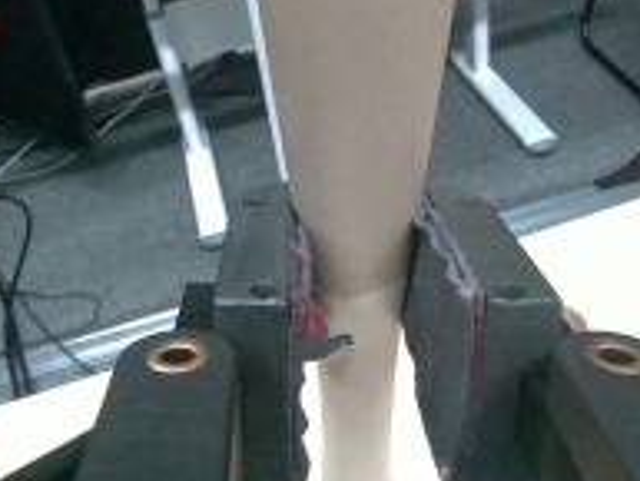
Compared to pixel [472, 349], how much farther from the lens is pixel [174, 154] (millimeters)? Tell me briefly. About 1629 millimetres further away.
46 millimetres — is pixel [409, 84] closer than that to the camera? True or false? false
Estimate depth: pixel [482, 442]. Answer in millimeters. Tell me briefly. Depth: 84 millimetres.
Okay, how far behind pixel [601, 456] does pixel [77, 114] sit (millimeters)? Tell me briefly. By about 1542 millimetres.
